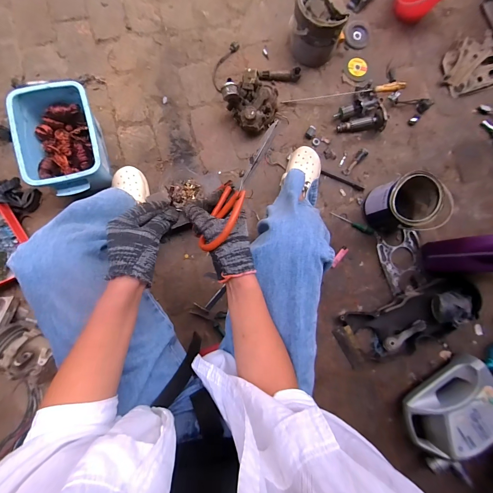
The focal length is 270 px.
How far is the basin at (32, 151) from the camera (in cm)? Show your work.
Edges: (43, 82), (69, 196)
Actual size ≈ 33.1 cm
Size in pixels = √((69 - 43)² + (196 - 82)²) = 117 px
Depth = focal length × actual size / size in pixels = 270 × 33.1 / 117 = 76.4 cm
